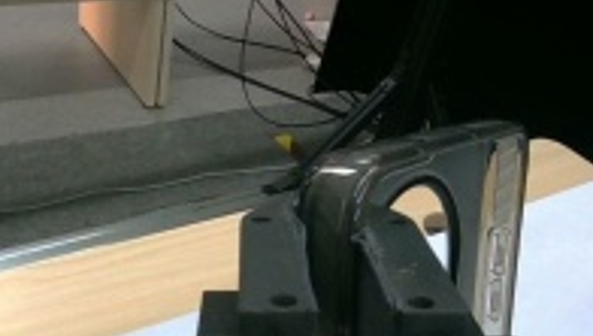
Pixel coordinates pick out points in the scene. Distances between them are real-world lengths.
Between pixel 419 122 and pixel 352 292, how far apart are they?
1.602m

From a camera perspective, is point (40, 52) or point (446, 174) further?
point (40, 52)

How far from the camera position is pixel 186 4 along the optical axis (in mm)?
2455

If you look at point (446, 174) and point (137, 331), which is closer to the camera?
point (446, 174)

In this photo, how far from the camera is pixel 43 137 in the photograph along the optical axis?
167.7 centimetres

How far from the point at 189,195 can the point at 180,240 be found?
43.64 inches

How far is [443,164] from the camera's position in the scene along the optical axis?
115mm

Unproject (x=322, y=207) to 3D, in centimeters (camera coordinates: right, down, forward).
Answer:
(0.4, 0.6, 9.7)

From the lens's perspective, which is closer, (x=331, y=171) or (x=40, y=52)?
(x=331, y=171)

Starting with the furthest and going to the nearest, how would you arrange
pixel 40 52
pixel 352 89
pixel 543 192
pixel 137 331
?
pixel 40 52 → pixel 352 89 → pixel 543 192 → pixel 137 331

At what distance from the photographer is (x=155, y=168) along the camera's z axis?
65.45 inches

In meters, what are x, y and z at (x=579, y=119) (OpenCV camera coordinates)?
(0.554, -0.093, 1.320)

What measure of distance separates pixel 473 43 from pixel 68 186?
0.995 meters

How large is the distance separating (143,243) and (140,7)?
1.402 metres

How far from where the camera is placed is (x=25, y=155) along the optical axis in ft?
5.256

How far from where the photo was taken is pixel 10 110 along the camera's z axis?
5.736 ft

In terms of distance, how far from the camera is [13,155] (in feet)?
5.225

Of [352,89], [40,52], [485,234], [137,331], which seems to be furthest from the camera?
[40,52]

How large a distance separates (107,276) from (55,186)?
1163 mm

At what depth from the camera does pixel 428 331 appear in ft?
0.250

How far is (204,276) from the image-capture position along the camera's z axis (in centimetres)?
47.4

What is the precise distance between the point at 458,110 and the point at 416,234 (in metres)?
1.548

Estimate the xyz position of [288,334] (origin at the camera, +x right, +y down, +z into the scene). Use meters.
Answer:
(-0.001, 0.020, 0.078)
